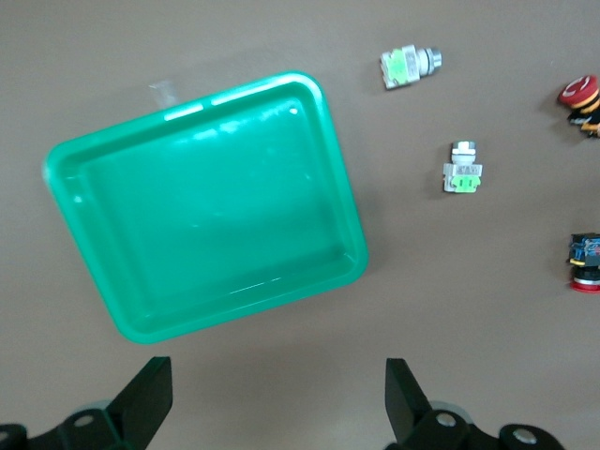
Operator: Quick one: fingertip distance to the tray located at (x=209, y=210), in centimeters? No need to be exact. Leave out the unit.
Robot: 32
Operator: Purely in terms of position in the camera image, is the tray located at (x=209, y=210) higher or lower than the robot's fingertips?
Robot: higher
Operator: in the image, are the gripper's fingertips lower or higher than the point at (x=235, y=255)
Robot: lower
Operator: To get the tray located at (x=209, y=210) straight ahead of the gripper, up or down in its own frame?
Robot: up
